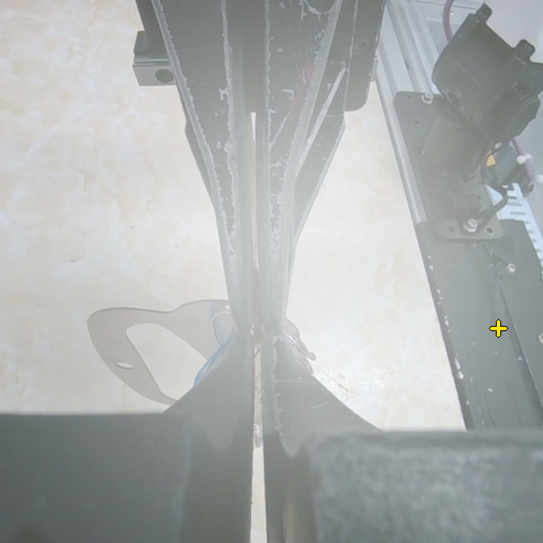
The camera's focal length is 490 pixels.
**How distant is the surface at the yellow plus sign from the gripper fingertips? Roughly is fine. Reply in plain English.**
The fingertips are 340 millimetres from the surface at the yellow plus sign.

